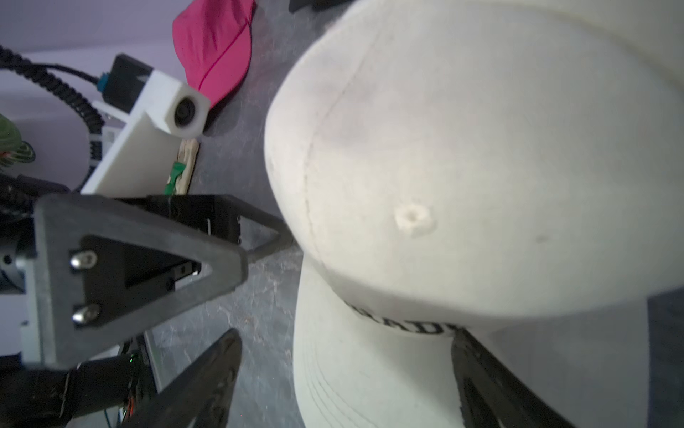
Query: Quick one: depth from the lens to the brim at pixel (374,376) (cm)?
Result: about 14.4 centimetres
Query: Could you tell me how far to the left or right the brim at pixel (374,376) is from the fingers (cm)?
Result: right by 1.8 centimetres
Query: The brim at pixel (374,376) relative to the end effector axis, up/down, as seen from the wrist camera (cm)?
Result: down by 6.1 centimetres
